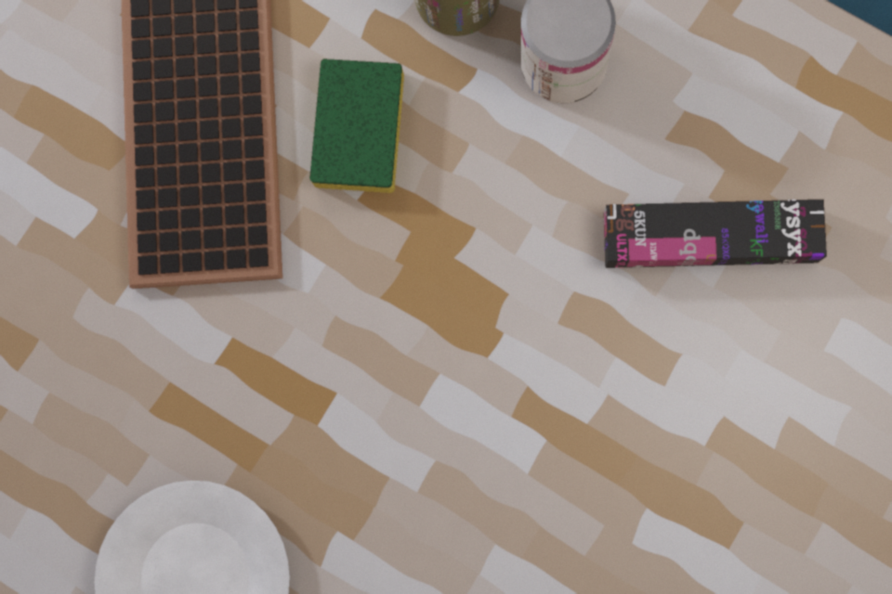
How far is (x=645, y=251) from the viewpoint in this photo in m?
1.087

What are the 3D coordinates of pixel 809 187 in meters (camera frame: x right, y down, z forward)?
(0.307, -0.092, 1.123)

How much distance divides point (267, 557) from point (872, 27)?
679 millimetres

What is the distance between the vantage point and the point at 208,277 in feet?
3.696

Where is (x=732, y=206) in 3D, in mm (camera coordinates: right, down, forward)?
(234, -74, 1088)

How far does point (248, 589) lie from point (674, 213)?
18.40 inches

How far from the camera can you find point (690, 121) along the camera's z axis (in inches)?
44.73

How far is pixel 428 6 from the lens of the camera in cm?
109.6

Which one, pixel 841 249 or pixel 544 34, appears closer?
pixel 544 34

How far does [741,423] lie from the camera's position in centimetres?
110.0

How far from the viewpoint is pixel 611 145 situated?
1.137m

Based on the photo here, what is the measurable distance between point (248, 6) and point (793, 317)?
53.4 centimetres

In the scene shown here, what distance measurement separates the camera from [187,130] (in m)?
1.142

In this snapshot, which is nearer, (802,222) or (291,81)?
(802,222)

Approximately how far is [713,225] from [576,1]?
213 millimetres

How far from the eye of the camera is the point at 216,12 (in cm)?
115.7
